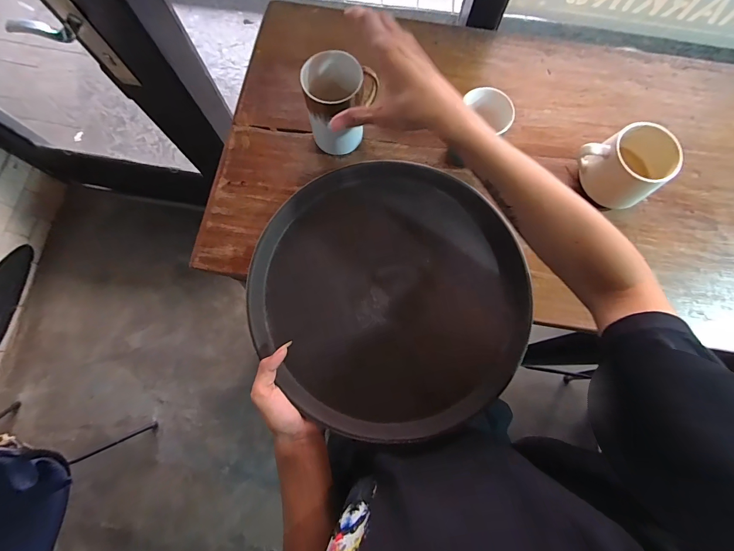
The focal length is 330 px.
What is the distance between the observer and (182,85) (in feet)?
2.48

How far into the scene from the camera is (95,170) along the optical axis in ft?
4.79

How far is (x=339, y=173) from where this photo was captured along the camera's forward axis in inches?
17.17

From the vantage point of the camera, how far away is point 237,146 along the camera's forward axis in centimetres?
46.0

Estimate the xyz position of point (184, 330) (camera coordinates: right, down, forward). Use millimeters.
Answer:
(-765, 230, 1401)

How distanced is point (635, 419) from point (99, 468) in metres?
1.81

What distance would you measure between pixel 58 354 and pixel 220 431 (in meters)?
0.75

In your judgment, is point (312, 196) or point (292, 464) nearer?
point (292, 464)

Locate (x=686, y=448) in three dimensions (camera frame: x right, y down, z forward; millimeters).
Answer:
(762, 413, 794)

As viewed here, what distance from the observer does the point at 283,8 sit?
1.660ft

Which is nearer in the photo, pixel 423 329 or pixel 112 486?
pixel 423 329

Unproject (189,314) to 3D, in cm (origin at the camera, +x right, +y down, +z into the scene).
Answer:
(-75.4, 16.5, 141.2)

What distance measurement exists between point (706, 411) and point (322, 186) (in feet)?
3.17

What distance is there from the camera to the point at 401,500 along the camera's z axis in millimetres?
290

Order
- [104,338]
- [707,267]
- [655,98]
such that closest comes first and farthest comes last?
[707,267] < [655,98] < [104,338]

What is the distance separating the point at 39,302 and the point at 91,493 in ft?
2.58

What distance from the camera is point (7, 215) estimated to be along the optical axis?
4.111 feet

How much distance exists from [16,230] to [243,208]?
1458 millimetres

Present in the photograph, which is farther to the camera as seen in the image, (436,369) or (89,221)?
(89,221)

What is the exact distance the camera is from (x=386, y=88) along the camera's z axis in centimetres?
32.3

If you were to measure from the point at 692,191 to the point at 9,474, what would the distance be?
1530 mm

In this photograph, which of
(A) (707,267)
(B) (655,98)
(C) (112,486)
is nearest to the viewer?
(A) (707,267)

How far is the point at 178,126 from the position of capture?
89.7 cm
